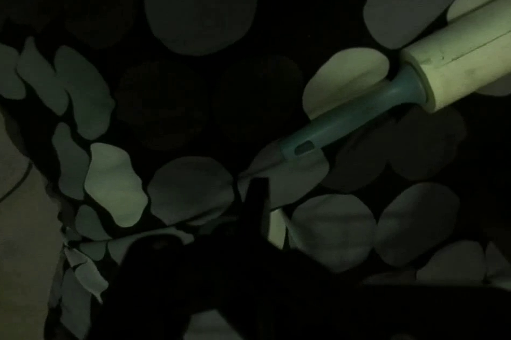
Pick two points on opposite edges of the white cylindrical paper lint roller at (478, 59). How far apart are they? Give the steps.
Actual size: about 6.0 cm
Opposite edges: (458, 19), (491, 82)
Apparent size = sqrt((491 - 458)^2 + (82 - 19)^2) = 71 px
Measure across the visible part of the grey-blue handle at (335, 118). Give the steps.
Actual size: about 13.0 cm
Opposite edges: (279, 144), (419, 81)
Apparent size = sqrt((419 - 279)^2 + (144 - 81)^2) = 154 px
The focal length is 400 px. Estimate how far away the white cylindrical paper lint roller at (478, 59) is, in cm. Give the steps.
Distance = focal length * actual size / apparent size = 400 * 6.0 / 71 = 33.8 cm
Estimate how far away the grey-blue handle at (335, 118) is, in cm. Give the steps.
Distance = focal length * actual size / apparent size = 400 * 13.0 / 154 = 33.8 cm
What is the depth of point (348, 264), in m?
0.421
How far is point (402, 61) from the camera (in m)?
0.343
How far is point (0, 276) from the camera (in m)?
1.255
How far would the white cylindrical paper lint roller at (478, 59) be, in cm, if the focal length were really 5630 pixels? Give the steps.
Distance = focal length * actual size / apparent size = 5630 * 6.0 / 71 = 475.8 cm
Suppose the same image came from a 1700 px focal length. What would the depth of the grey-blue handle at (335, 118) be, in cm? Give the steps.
Distance = focal length * actual size / apparent size = 1700 * 13.0 / 154 = 143.5 cm
